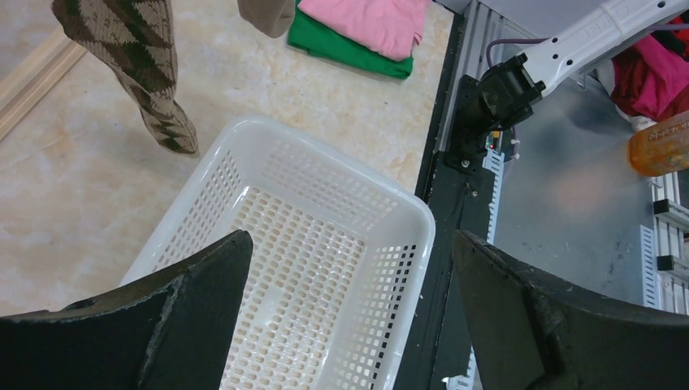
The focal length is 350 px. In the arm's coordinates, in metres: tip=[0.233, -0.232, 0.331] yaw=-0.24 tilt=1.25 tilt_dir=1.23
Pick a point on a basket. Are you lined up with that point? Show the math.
Basket: at (340, 227)
Spot straight below the gripper: (275, 297)
Error right in the picture ≈ 0.082 m
Error up in the picture ≈ 0.095 m
Picture right, in the arm's axes = (cos(yaw), sin(yaw)) = (cos(-0.24), sin(-0.24)) = (0.971, -0.238)
Picture up, in the arm's axes = (-sin(yaw), cos(yaw)) = (0.238, 0.971)
Move = error right · picture right + error up · picture up = 0.082 · (0.971, -0.238) + 0.095 · (0.238, 0.971) = (0.102, 0.073) m
New position = tip + move = (0.233, -0.232) + (0.102, 0.073) = (0.335, -0.159) m
Length of the move = √(0.102² + 0.073²) = 0.125 m
Lined up (within 0.02 m)? 0.125 ≥ 0.02, so no
